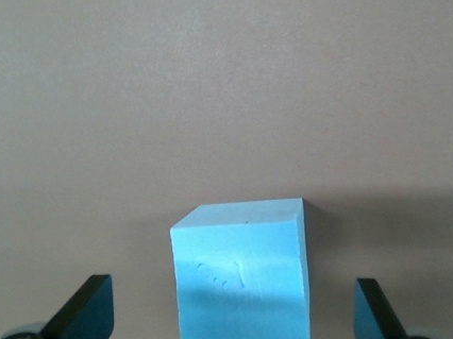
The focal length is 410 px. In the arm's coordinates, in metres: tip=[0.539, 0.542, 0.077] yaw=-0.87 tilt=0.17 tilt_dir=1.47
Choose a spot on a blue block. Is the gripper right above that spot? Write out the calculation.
Blue block: at (240, 275)
Spot straight below the gripper: (244, 271)
Offset right in the picture ≈ -0.002 m
Offset up in the picture ≈ -0.002 m
Picture right, in the arm's axes = (cos(yaw), sin(yaw)) = (cos(-0.87), sin(-0.87)) = (0.645, -0.764)
Picture up, in the arm's axes = (-sin(yaw), cos(yaw)) = (0.764, 0.645)
Move = offset right × picture right + offset up × picture up = -0.002 × (0.645, -0.764) + (-0.002) × (0.764, 0.645) = (-0.003, 0.000) m
New position = tip + move = (0.539, 0.542) + (-0.003, 0.000) = (0.536, 0.542) m
Distance to move = √((-0.003)² + 0.000²) = 0.003 m
Lined up (within 0.02 m)? 0.003 < 0.02, so yes
